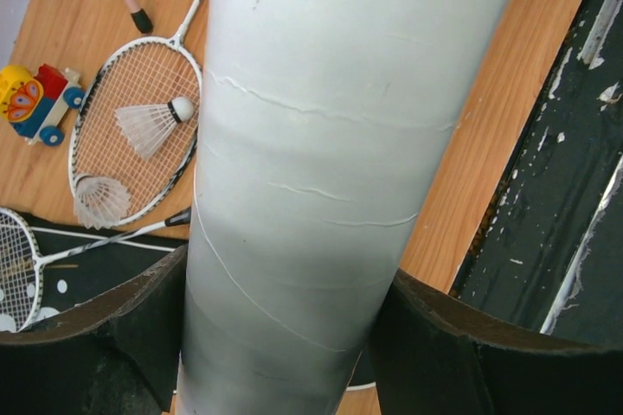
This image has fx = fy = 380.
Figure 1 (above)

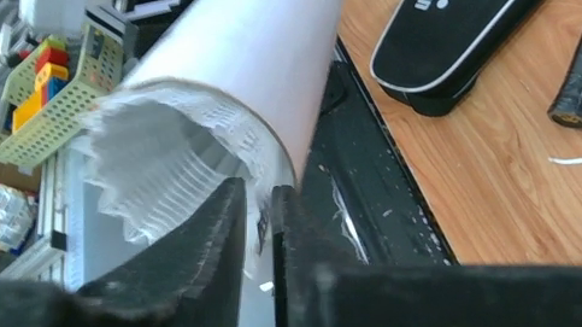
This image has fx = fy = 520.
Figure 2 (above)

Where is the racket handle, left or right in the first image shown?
Left.
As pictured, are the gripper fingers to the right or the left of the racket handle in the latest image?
Left.
